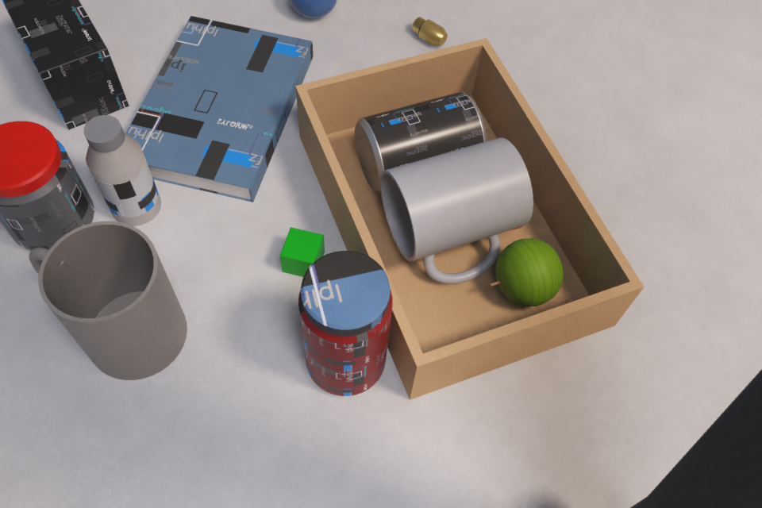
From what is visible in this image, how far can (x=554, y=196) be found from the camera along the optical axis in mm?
670

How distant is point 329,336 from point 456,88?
1.191ft

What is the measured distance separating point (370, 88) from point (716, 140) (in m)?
0.373

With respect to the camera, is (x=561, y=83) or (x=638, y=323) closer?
(x=638, y=323)

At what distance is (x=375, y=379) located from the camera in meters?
0.601

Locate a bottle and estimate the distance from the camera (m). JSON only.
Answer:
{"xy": [121, 171], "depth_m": 0.617}

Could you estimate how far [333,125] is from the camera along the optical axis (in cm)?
73.8

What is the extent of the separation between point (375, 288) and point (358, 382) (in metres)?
0.105

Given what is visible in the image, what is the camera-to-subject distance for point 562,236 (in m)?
0.679

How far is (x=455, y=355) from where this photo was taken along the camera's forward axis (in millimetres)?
554

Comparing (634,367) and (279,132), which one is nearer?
(634,367)

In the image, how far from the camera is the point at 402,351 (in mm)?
579

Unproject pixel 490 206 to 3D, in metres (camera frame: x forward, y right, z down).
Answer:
(0.609, 0.092, -0.040)

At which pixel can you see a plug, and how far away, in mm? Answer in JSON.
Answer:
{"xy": [429, 31], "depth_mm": 805}

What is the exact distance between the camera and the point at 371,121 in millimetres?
664

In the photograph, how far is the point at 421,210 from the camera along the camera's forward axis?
0.593 meters

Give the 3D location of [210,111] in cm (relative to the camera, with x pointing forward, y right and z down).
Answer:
(73.0, -17.2, -14.4)

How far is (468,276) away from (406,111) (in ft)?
0.537

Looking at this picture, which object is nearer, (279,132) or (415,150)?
(415,150)
